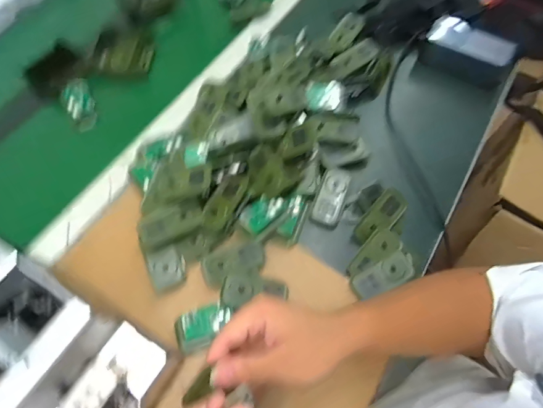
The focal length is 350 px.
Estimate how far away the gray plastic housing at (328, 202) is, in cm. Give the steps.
Edges: (339, 169), (322, 225)
Actual span ≈ 7.9 cm
Span in pixels = √((339 - 322)² + (225 - 169)²) = 59 px
Depth = focal length × actual span / span in pixels = 350 × 7.9 / 59 = 46.9 cm
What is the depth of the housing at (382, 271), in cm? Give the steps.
Edges: (353, 292), (412, 259)
Actual span ≈ 8.1 cm
Span in pixels = √((412 - 353)² + (292 - 259)²) = 68 px
Depth = focal length × actual span / span in pixels = 350 × 8.1 / 68 = 41.7 cm
